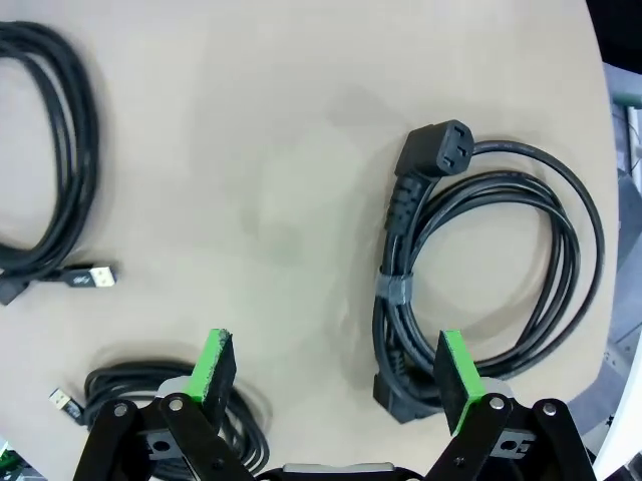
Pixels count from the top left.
what depth is the surface at (487,216) at
(Unit: cm) Leave out the unit.
19.3
Which is farther away in this picture, the surface at (339,106) or the surface at (554,444)?
surface at (339,106)
what is distance of the surface at (301,64) to the camera
(Unit: cm) Leave out the unit.
15.3
How far off is the surface at (445,173) from whoever took this picture? (Unit: cm) Leave out the unit.
14.1
Find the distance between the surface at (568,367) and the camera. (Unit: cm) Leave out the unit.
26.2
Range to the surface at (236,306)? (Unit: cm) Leave out the unit.
19.6
